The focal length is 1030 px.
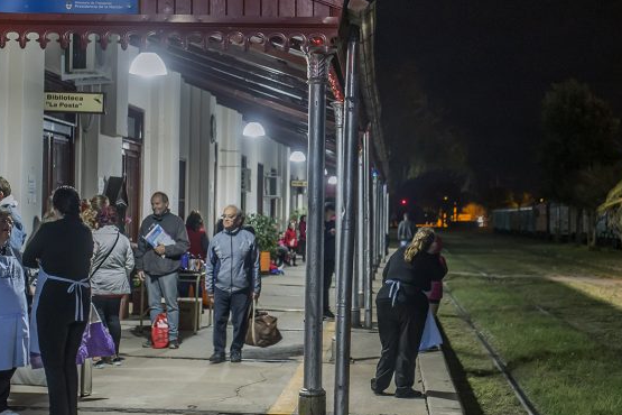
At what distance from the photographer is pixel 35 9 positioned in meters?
6.96

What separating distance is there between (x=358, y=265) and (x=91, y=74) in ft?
18.5

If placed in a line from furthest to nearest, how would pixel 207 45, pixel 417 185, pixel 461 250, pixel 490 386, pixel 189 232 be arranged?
1. pixel 417 185
2. pixel 461 250
3. pixel 189 232
4. pixel 490 386
5. pixel 207 45

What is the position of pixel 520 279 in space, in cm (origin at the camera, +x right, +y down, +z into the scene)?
(556, 192, 2701)

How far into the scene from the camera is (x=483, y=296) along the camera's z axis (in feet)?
69.3

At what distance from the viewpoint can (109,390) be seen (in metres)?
9.32

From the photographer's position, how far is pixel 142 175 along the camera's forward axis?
1661 centimetres

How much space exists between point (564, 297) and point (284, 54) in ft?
46.9

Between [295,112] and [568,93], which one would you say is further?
[568,93]

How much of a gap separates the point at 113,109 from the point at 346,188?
23.0 feet

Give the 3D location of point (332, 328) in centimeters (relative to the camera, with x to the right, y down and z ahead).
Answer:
(31, 172, 1476)

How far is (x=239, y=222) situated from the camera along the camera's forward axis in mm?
10939

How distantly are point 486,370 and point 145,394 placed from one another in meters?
3.99

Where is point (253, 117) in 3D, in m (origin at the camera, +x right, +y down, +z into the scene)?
(-1.23, -1.96, 22.50)

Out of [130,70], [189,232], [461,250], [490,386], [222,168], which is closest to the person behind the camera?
[490,386]

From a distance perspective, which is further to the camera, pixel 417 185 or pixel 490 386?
pixel 417 185

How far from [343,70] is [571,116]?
169 ft

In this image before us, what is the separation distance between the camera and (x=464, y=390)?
1006cm

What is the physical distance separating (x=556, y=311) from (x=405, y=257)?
9.73 m

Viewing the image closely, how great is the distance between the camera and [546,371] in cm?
1090

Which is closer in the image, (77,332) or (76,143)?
(77,332)

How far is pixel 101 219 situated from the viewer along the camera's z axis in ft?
35.1

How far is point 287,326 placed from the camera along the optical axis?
584 inches
